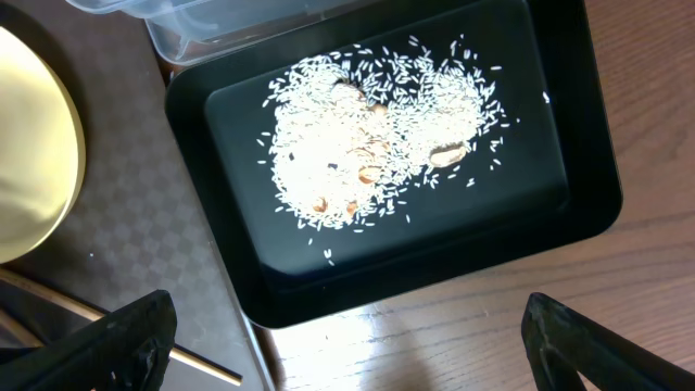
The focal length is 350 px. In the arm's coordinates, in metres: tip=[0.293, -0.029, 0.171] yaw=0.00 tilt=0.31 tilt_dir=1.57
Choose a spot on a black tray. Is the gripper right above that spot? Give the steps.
Black tray: at (539, 204)
Going straight down, the gripper lands at: (345, 211)
Error right in the image ≈ 0.151 m
Error up in the image ≈ 0.006 m
Image right, in the arm's axes = (cos(yaw), sin(yaw)) = (cos(0.00), sin(0.00)) = (1.000, 0.000)
Image up, in the arm's axes = (-sin(yaw), cos(yaw)) = (0.000, 1.000)
Move = error right * image right + error up * image up = 0.151 * (1.000, 0.000) + 0.006 * (0.000, 1.000) = (0.151, 0.006) m
Goal = tip + move = (0.293, -0.029) + (0.151, 0.006) = (0.444, -0.023) m
Length of the move = sqrt(0.151^2 + 0.006^2) = 0.151 m
Lined up (within 0.02 m)? 0.151 >= 0.02, so no
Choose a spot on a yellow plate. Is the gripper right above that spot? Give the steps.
Yellow plate: at (41, 137)
Going straight down, the gripper lands at: (345, 211)
Error right in the image ≈ -0.232 m
Error up in the image ≈ 0.055 m
Image right, in the arm's axes = (cos(yaw), sin(yaw)) = (cos(0.00), sin(0.00)) = (1.000, 0.000)
Image up, in the arm's axes = (-sin(yaw), cos(yaw)) = (0.000, 1.000)
Move = error right * image right + error up * image up = -0.232 * (1.000, 0.000) + 0.055 * (0.000, 1.000) = (-0.232, 0.055) m
Goal = tip + move = (0.293, -0.029) + (-0.232, 0.055) = (0.061, 0.026) m
Length of the move = sqrt((-0.232)^2 + 0.055^2) = 0.238 m
Lined up (within 0.02 m)? 0.238 >= 0.02, so no
